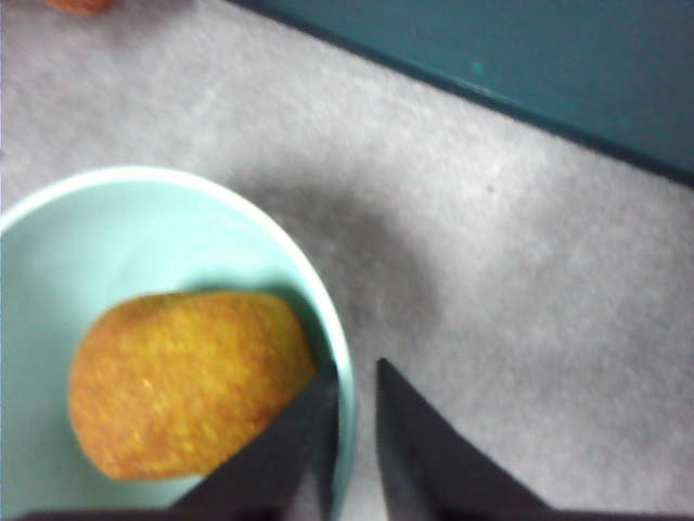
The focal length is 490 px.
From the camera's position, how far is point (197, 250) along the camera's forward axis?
0.520ft

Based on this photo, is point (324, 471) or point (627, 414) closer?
point (324, 471)

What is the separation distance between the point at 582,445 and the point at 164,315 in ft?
0.41

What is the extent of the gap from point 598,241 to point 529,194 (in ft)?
0.08

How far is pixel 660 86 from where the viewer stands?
0.498ft

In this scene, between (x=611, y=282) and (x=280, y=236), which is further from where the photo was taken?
(x=611, y=282)

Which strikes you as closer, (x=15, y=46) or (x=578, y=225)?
(x=578, y=225)

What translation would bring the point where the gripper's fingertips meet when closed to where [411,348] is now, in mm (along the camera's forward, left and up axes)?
(35, -17, 1)

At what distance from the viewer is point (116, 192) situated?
129 millimetres

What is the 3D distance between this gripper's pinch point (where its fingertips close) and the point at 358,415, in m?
0.04

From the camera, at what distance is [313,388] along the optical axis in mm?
105

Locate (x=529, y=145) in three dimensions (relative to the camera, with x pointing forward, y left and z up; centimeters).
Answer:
(16.0, -5.7, 3.7)

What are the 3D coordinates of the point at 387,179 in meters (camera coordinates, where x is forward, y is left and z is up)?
(0.168, -0.011, 0.027)

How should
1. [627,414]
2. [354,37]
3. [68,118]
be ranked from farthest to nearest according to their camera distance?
[68,118] > [354,37] > [627,414]

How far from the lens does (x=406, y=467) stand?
0.09 m

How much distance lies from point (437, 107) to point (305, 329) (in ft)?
0.29

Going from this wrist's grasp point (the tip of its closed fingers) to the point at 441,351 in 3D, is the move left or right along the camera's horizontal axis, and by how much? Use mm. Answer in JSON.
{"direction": "right", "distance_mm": 26}

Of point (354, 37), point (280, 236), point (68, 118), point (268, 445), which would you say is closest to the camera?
point (268, 445)

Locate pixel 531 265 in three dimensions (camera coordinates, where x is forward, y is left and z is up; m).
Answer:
(0.155, -0.056, -0.002)

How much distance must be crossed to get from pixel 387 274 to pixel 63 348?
4.12 inches

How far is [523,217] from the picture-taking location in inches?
6.19

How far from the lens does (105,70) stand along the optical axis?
197mm

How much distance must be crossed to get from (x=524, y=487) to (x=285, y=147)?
139mm

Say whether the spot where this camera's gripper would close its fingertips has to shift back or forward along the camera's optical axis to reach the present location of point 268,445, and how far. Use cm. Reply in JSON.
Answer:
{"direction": "back", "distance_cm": 4.1}

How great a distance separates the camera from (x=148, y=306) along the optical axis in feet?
0.44

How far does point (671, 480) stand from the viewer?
0.453 ft

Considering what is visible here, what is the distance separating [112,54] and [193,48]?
0.117ft
